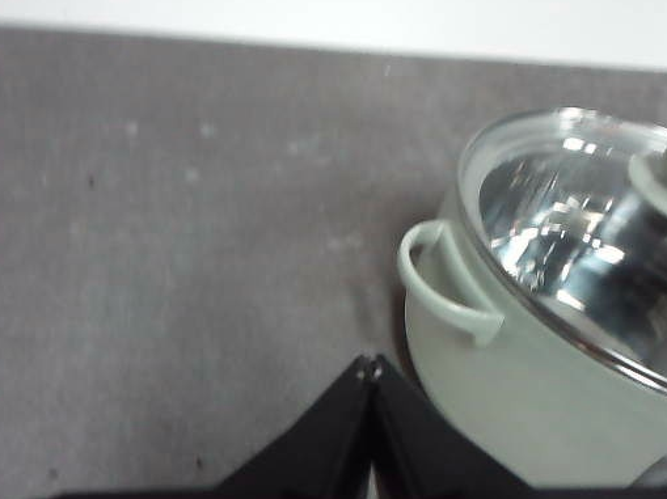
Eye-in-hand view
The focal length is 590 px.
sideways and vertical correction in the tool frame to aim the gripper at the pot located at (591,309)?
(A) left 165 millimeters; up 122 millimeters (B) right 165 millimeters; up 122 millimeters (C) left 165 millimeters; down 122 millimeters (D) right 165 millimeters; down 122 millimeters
(D)
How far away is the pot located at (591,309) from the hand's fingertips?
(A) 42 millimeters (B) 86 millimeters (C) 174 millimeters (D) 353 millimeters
(D)
